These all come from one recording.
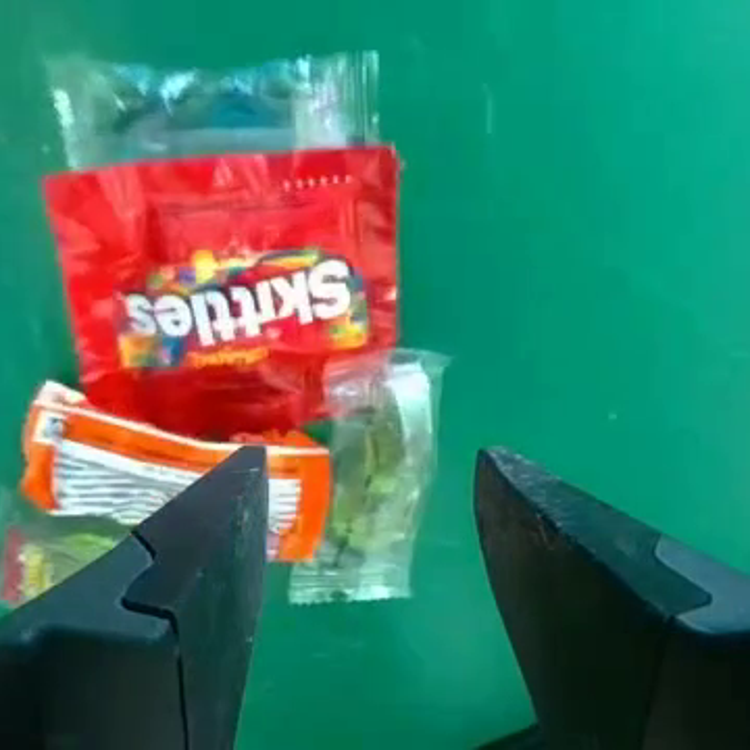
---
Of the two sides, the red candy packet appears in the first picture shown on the left.
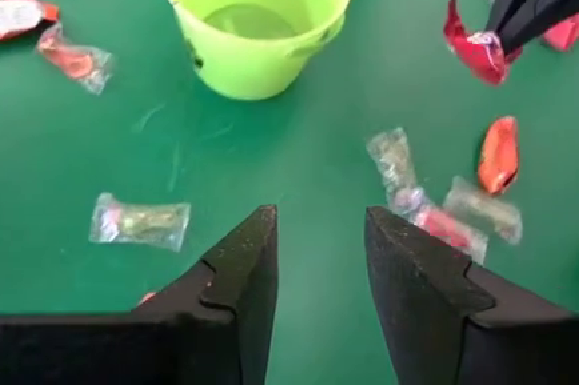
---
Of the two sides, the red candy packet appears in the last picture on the right.
